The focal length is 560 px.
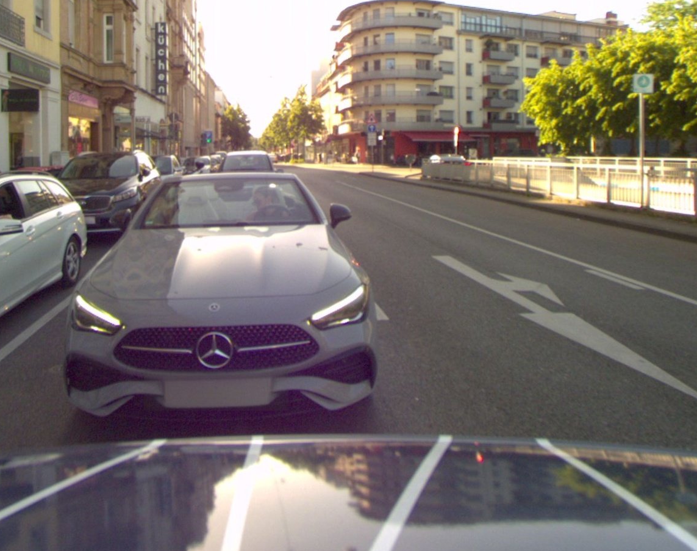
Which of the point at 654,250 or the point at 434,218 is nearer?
the point at 654,250

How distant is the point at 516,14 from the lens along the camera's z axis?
66.7 m

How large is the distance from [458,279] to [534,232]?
5.29 meters

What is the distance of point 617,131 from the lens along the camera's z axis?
101ft

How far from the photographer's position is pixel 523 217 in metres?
14.8

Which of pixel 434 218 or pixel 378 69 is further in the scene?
pixel 378 69

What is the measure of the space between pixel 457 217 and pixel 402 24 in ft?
163

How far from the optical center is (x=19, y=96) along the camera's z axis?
12760 mm

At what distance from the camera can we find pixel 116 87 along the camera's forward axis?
21144 millimetres

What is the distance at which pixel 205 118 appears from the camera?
2785 inches

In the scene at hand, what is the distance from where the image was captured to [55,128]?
54.8 ft

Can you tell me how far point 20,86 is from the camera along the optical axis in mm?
14229

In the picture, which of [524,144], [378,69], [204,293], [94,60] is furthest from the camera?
[524,144]

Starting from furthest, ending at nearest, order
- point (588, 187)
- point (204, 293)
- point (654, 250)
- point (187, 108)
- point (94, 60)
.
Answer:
point (187, 108), point (94, 60), point (588, 187), point (654, 250), point (204, 293)

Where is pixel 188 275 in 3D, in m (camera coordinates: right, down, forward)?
(-1.03, 0.00, 3.46)

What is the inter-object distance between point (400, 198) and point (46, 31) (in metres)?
13.1

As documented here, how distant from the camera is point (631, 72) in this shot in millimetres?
29504

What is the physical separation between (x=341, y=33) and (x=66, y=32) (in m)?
52.1

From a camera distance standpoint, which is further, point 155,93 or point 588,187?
point 155,93

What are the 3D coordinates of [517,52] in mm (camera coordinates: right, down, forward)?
(19723, -26453, 66239)

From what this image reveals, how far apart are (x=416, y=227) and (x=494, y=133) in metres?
60.2

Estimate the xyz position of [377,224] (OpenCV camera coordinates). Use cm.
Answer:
(55, -115, 1266)

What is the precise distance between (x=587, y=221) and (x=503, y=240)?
13.1 feet
